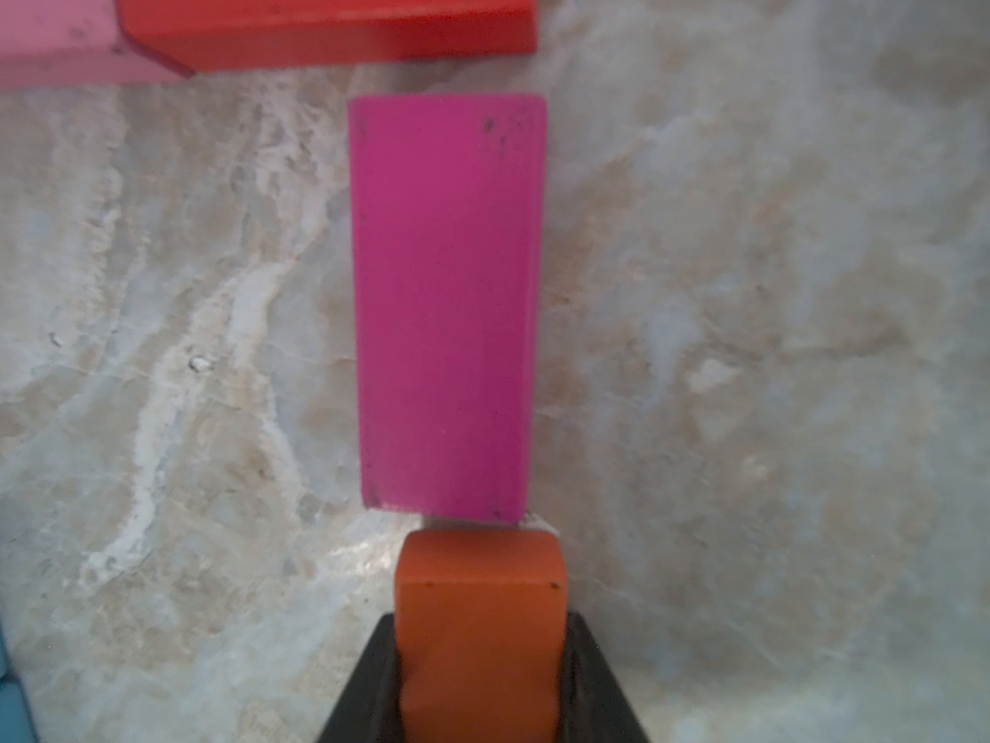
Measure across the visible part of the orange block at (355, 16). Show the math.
Physical size ≈ 6.2 cm
Endpoints: (120, 16), (536, 16)
Apparent size = 536 − 120 = 416 px
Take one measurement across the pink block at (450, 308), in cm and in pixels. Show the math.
Physical size ≈ 2.9 cm
Endpoints: (356, 308), (536, 308)
Apparent size = 536 − 356 = 180 px
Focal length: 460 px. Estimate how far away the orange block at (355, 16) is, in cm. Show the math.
Depth = focal length × physical size / apparent size = 460 × 6.2 / 416 = 6.9 cm
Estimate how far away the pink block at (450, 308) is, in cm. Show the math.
Depth = focal length × physical size / apparent size = 460 × 2.9 / 180 = 7.4 cm
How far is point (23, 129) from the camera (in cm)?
9.1
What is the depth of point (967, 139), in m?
0.07
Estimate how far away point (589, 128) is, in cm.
7.8
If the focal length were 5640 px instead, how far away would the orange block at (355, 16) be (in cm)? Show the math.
Depth = focal length × physical size / apparent size = 5640 × 6.2 / 416 = 84.1 cm
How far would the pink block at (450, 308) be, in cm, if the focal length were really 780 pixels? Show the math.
Depth = focal length × physical size / apparent size = 780 × 2.9 / 180 = 12.6 cm
